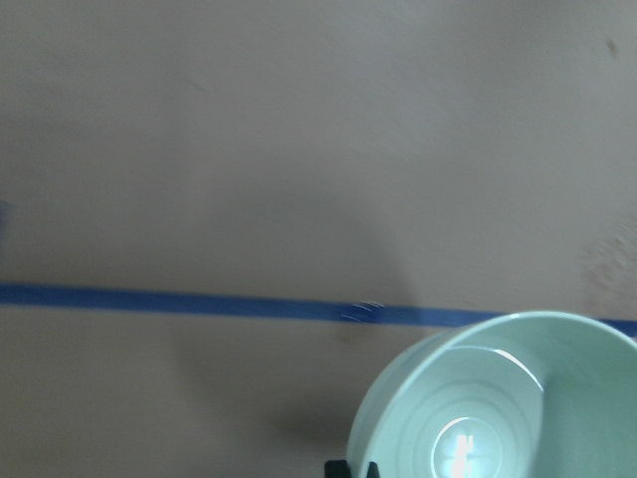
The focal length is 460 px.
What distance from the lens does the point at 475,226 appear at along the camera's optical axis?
266 mm

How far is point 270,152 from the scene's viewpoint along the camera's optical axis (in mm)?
240

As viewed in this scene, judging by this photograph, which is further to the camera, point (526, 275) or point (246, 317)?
point (526, 275)

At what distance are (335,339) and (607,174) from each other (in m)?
0.207

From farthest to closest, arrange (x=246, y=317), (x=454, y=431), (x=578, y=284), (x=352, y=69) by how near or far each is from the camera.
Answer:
(x=578, y=284) > (x=352, y=69) > (x=246, y=317) > (x=454, y=431)

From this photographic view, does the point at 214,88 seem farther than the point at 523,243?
No

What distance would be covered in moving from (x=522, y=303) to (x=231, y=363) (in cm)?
16.8

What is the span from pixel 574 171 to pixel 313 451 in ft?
0.747

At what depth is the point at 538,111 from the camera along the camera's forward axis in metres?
0.287

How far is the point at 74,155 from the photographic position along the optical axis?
21.6cm

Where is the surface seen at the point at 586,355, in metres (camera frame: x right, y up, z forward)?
(0.105, -0.044, 0.181)

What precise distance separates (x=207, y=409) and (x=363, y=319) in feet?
0.292

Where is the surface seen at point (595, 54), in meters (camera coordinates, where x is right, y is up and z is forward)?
(0.183, 0.124, 0.304)

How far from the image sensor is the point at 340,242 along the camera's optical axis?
0.802ft

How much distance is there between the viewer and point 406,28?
0.269 m

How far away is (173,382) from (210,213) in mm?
82

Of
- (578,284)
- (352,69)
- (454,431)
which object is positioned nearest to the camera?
(454,431)

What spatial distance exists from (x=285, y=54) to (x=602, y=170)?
21.2cm

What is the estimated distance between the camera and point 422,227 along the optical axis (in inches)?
10.14

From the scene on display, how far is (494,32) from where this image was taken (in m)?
0.285

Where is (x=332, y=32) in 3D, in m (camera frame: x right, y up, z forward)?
(0.008, 0.116, 0.257)

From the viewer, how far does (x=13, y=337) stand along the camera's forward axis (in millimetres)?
202
